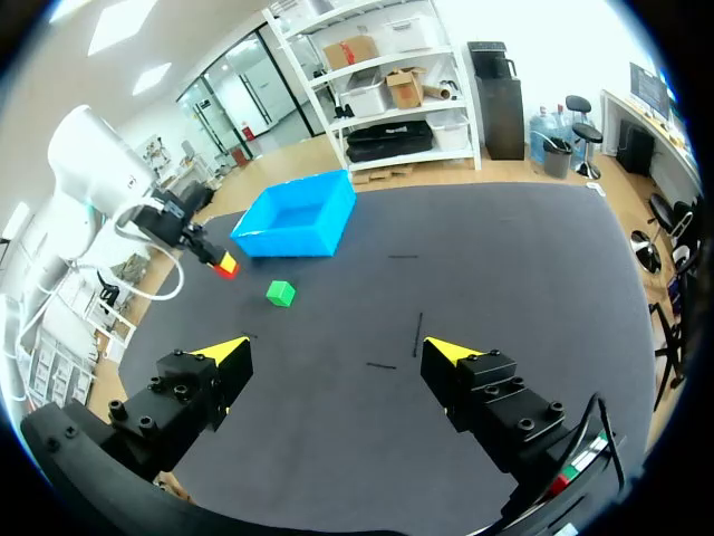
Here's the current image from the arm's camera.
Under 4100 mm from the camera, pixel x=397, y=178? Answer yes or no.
Yes
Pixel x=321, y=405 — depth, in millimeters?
242 mm
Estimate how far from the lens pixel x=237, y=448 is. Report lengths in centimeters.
22.5 cm
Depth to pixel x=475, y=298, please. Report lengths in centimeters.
25.7 cm
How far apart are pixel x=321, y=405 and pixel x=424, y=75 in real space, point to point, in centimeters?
208.7 cm
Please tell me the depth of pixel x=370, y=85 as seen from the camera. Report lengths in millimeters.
1257 mm
